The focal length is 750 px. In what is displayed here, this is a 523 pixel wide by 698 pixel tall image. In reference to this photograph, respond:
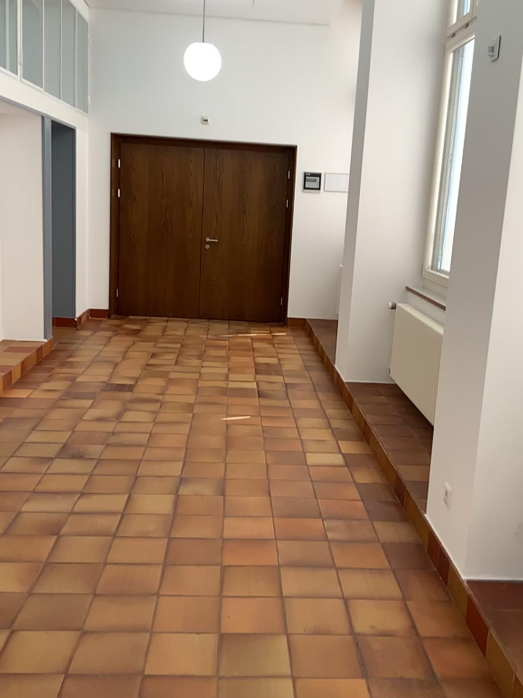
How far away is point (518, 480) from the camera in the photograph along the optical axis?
3.00 meters

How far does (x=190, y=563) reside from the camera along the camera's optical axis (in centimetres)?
327

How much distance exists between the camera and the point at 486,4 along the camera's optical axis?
2834mm

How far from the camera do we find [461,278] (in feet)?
10.6

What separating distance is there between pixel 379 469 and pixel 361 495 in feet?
1.24

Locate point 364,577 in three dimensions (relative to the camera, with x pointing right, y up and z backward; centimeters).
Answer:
(44, -97, -323)

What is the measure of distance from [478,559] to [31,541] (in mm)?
1950

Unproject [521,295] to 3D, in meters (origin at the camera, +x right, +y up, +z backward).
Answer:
(0.99, 0.20, -2.84)

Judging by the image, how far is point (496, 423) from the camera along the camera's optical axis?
9.65 feet

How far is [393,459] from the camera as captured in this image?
457 centimetres

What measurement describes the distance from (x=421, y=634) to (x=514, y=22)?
226cm

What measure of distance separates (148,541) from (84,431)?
5.21 ft

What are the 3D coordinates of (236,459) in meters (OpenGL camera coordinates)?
(-0.15, -0.66, -4.54)

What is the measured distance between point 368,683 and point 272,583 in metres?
0.69

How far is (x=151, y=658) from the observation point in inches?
103

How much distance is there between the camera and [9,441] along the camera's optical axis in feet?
15.1

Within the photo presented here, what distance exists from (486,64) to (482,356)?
1.12 m

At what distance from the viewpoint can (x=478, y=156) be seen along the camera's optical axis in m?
3.00
